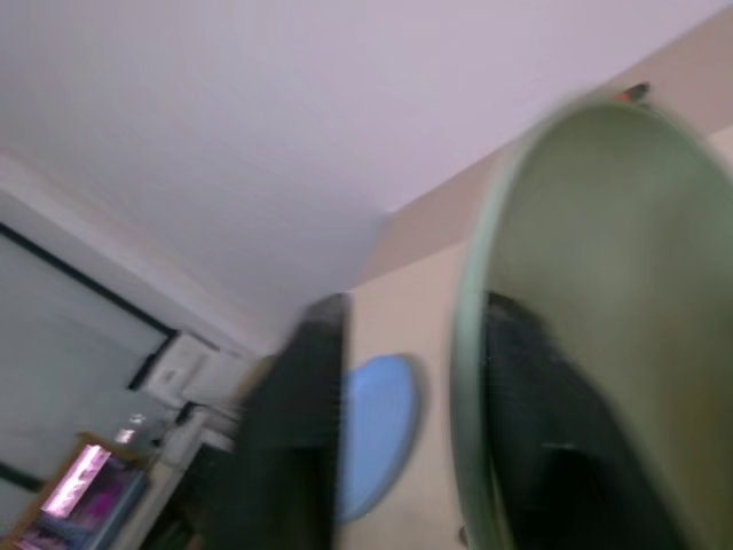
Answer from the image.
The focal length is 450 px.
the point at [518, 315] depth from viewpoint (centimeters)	8
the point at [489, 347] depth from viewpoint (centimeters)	8
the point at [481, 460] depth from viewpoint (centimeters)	8
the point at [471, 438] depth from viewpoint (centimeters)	8
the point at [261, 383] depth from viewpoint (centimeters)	7
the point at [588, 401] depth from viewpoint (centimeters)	7
